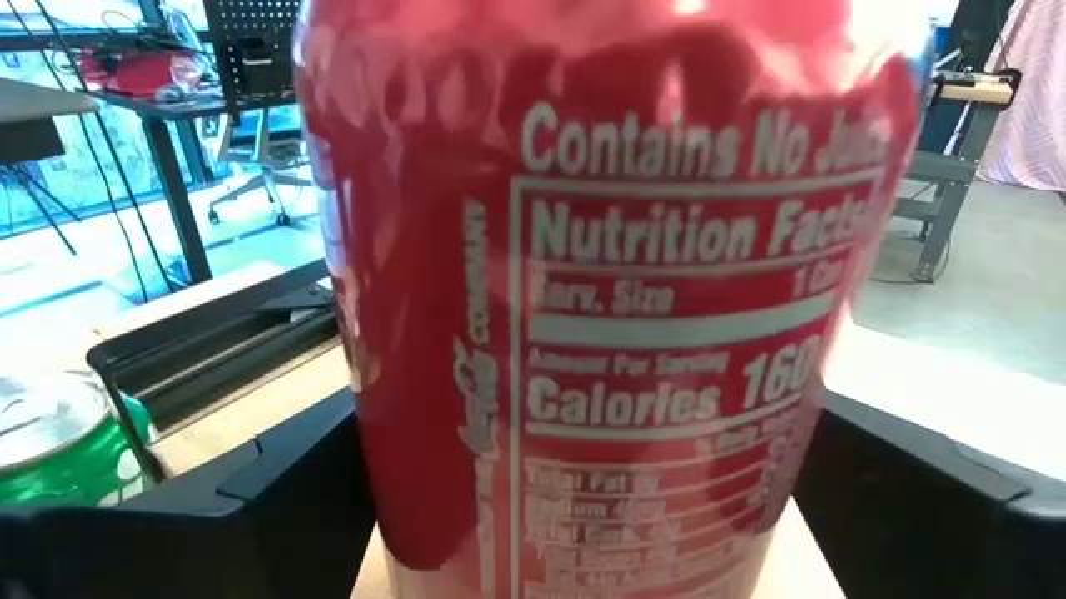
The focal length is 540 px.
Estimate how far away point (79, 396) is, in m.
0.19
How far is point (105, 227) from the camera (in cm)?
262.6
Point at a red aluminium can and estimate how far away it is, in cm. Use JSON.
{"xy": [608, 165], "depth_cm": 4.6}
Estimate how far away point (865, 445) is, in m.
0.08
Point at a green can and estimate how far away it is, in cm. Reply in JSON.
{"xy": [69, 463], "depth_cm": 17.8}
